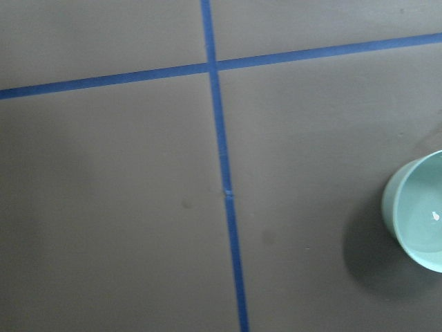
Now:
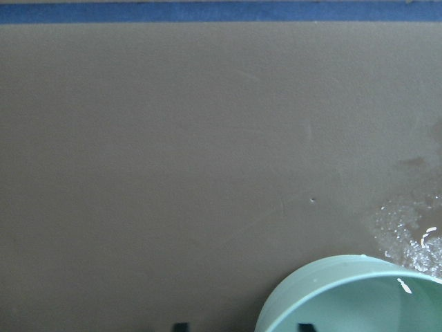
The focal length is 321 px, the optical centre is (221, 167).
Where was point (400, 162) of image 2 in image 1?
[440, 110]
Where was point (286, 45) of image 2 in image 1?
[378, 61]
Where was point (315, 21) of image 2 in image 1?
[389, 49]
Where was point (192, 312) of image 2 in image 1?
[346, 202]
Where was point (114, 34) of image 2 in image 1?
[296, 66]
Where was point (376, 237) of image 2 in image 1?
[433, 149]
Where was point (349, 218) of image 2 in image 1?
[419, 141]
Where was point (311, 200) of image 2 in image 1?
[399, 135]
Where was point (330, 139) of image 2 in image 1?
[404, 103]
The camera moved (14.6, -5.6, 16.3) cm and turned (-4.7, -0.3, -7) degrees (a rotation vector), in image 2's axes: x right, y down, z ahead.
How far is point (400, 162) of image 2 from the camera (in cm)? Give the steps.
In image 1: (440, 110)
Lens distortion: small
Corrected for the turn = (440, 110) rotated by (4.7, 0.3, 7) degrees = (453, 110)
Parallax in x = 453 - 400 = 53 px
Pixels from centre = 453 - 221 = 232 px
Depth = (focal length * move right - pixels from centre * move ahead) / parallax = (321 * 14.6 - 232 * 16.3) / 53 = (4686.6 - 3781.6) / 53 = 905 / 53 = 17.1 cm
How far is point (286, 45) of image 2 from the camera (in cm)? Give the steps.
In image 1: (378, 61)
Lens distortion: small
Corrected for the turn = (378, 61) rotated by (4.7, 0.3, 7) degrees = (398, 52)
Parallax in x = 398 - 286 = 112 px
Pixels from centre = 398 - 221 = 177 px
Depth = (focal length * move right - pixels from centre * move ahead) / parallax = (321 * 14.6 - 177 * 16.3) / 112 = (4686.6 - 2885.1) / 112 = 1801.5 / 112 = 16.1 cm
